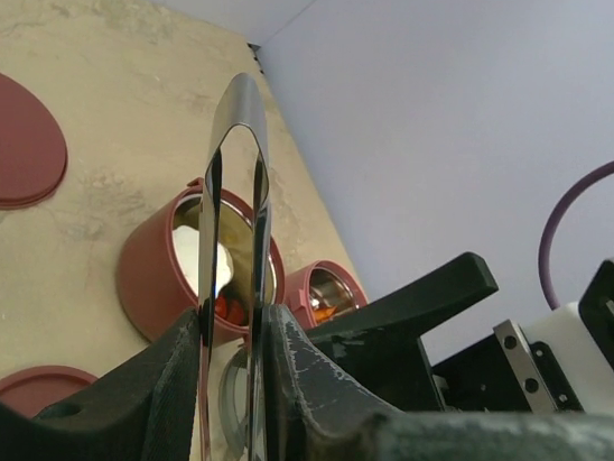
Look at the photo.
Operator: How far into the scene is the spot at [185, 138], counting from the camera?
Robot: 61.6 centimeters
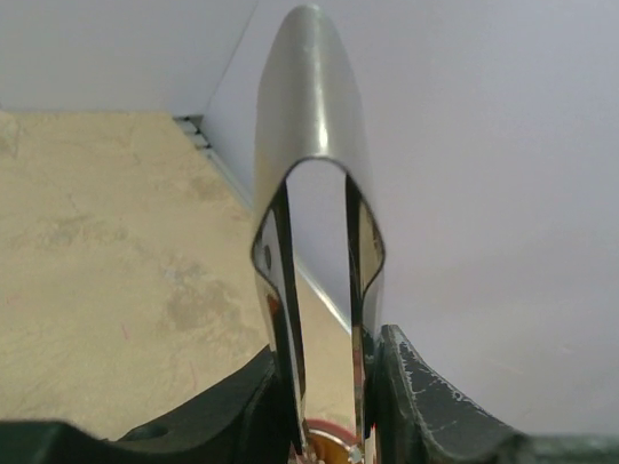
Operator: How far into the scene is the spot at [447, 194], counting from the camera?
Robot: 55.3 centimeters
